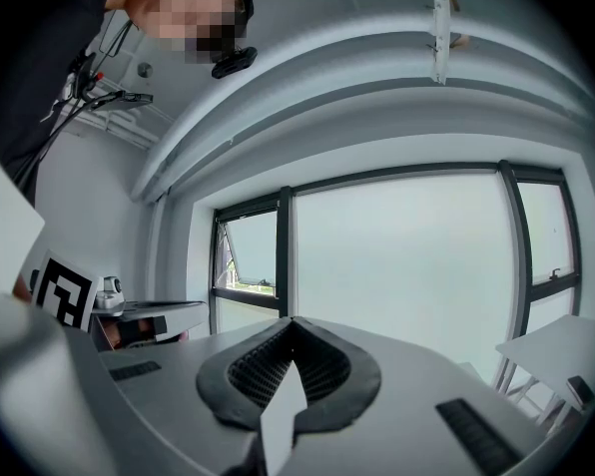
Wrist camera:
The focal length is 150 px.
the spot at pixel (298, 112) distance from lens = 72.7 centimeters
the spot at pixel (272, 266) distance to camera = 135.0 centimeters
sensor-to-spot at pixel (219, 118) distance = 70.7 centimeters
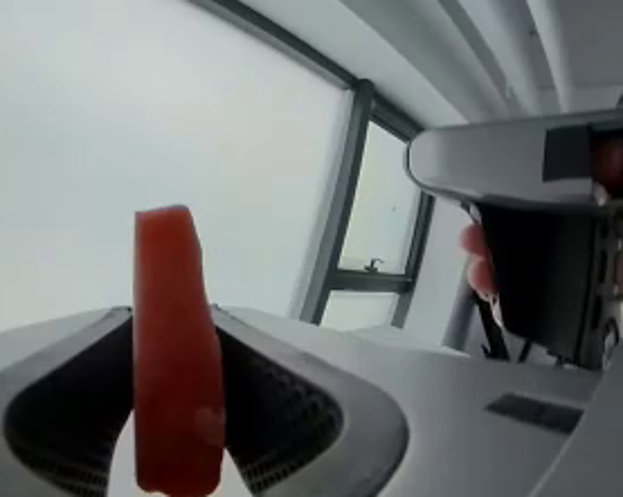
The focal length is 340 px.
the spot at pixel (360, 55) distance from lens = 122.1 centimeters
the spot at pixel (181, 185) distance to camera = 99.9 centimeters
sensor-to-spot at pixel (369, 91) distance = 146.6 centimeters
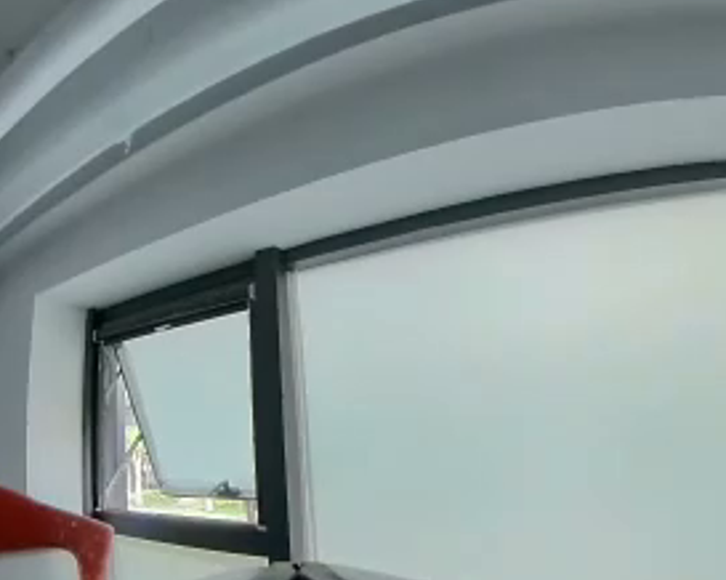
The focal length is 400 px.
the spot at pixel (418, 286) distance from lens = 114.0 centimeters
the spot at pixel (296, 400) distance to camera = 112.7 centimeters
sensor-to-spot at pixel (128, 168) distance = 109.8 centimeters
